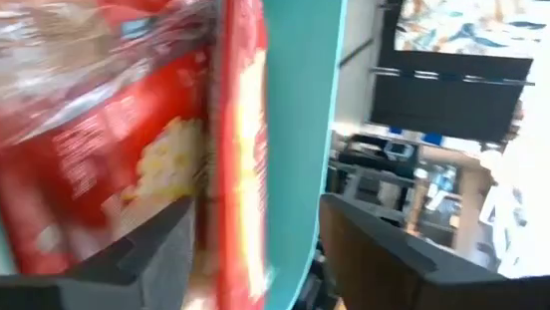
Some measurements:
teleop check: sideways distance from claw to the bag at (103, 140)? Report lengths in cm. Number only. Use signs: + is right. -5.3
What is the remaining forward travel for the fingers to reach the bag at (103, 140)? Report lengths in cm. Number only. 0.8
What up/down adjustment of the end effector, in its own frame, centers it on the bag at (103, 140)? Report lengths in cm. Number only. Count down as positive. -2.1
